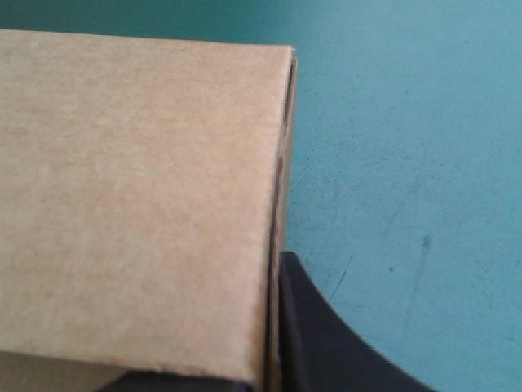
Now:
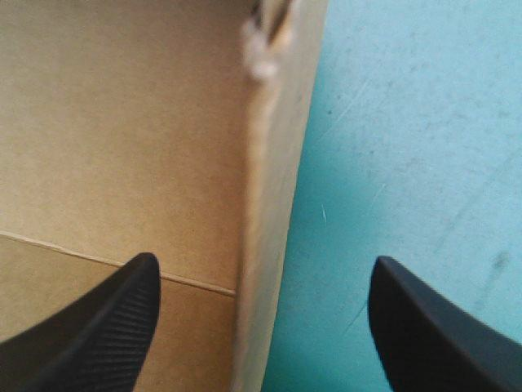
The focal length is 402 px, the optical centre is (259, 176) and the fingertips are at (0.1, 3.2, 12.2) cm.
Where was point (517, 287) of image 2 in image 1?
[441, 258]
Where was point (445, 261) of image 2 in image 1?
[392, 244]
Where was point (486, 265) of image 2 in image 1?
[418, 244]
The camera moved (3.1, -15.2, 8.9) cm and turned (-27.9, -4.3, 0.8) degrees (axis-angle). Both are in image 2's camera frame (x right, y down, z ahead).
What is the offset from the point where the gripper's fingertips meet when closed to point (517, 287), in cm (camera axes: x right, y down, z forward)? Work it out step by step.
Same point in image 1: (441, 258)
Lens distortion: small
Without the rotation = (441, 258) rotated by (27.9, 4.3, -0.8) degrees = (484, 54)
Shift in y = 54 − 287 = -233 px
Pixels from centre = 54 − 176 = -122 px
Depth = (focal length × move down − pixels from centre × move ahead) / shift = (402 × (-15.2) − (-122) × 8.9) / (-233) = (-6110.4 − (-1085.8)) / (-233) = -5024.6 / (-233) = 21.6 cm
Right of the camera ≈ 13.7 cm
Down from the camera ≈ 5.8 cm
Offset = (right, down, depth) − fingertips = (13.7, 5.8, 21.6) − (0.1, 3.2, 12.2) = (13.6, 2.6, 9.4) cm
Is that point where the fingertips would close? no
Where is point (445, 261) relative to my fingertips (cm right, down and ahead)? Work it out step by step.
Same point in image 1: (392, 244)
Lens distortion: small
Without the rotation = (392, 244) rotated by (27.9, 4.3, -0.8) degrees = (433, 40)
Shift in y = 40 − 261 = -221 px
Pixels from centre = 40 − 176 = -136 px
Depth = (focal length × move down − pixels from centre × move ahead) / shift = (402 × (-15.2) − (-136) × 8.9) / (-221) = (-6110.4 − (-1210.4)) / (-221) = -4900 / (-221) = 22.2 cm
Right of the camera = (x − centre x) × depth / focal length = (445 − 259) × 22.2 / 402 = 10.3 cm
Down from the camera = (y − centre y) × depth / focal length = (261 − 176) × 22.2 / 402 = 4.7 cm
Offset = (right, down, depth) − fingertips = (10.3, 4.7, 22.2) − (0.1, 3.2, 12.2) = (10.2, 1.5, 10.0) cm
Is that point where the fingertips would close? no
